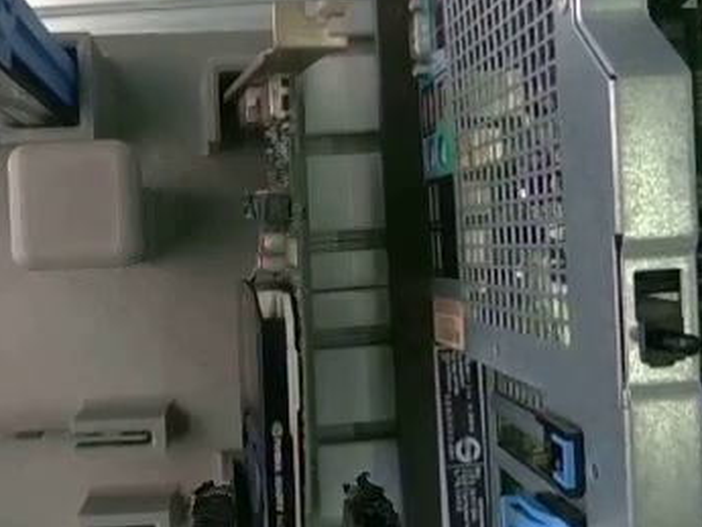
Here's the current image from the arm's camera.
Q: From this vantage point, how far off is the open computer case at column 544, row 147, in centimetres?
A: Around 20.3 cm
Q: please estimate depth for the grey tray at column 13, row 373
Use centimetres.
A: Around 30.6 cm
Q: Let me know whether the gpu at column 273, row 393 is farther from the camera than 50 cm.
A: No
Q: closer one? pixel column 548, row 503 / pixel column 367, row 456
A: Pixel column 548, row 503
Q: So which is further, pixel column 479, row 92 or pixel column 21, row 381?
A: Pixel column 21, row 381
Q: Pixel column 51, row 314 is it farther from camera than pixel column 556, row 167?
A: Yes
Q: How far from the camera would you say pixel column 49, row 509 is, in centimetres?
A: Around 30.9 cm
